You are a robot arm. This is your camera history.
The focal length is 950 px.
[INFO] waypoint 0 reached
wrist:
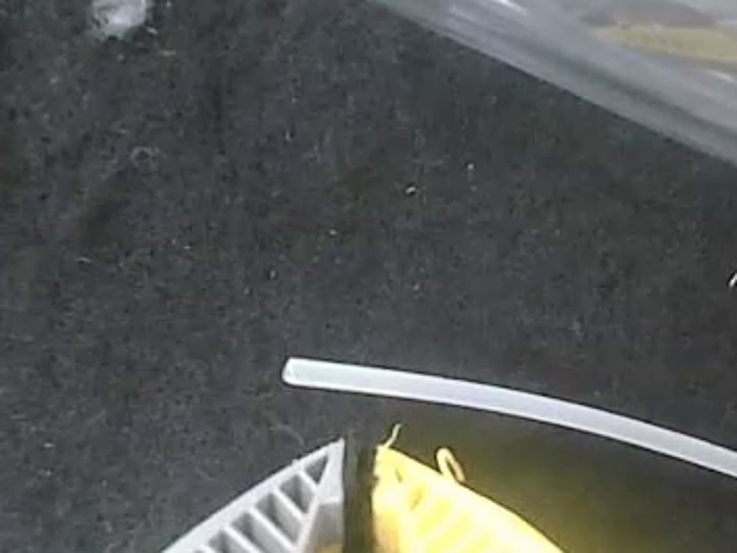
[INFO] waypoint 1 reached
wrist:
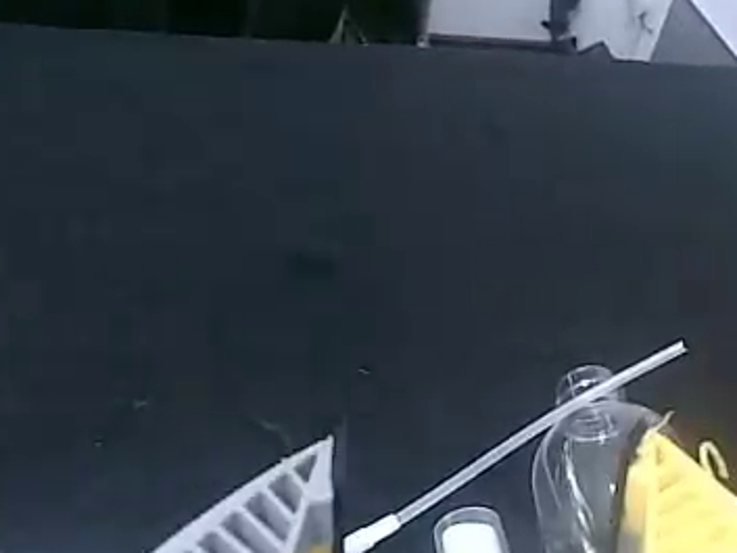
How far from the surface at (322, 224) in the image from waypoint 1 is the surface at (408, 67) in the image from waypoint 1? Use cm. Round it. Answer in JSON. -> {"value_cm": 15}
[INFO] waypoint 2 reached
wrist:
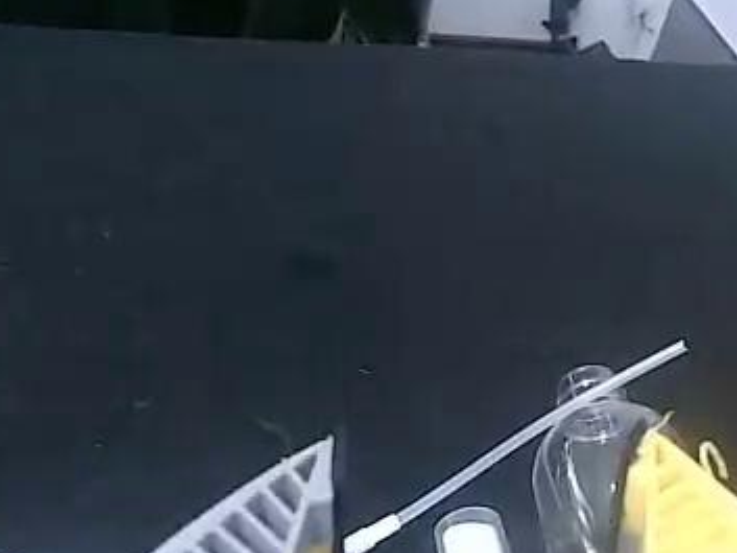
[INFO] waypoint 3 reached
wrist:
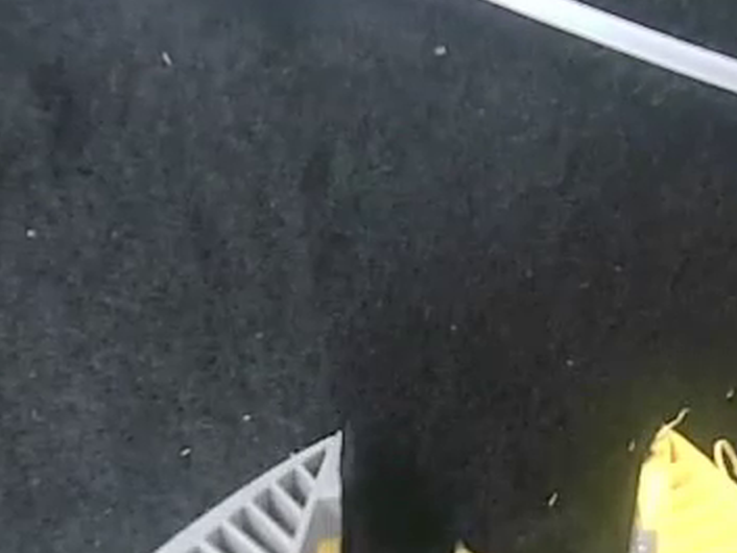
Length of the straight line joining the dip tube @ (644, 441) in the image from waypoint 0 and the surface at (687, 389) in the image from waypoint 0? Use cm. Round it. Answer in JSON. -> {"value_cm": 1}
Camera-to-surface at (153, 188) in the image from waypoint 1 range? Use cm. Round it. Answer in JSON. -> {"value_cm": 39}
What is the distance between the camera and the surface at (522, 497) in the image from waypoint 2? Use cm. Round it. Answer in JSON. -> {"value_cm": 27}
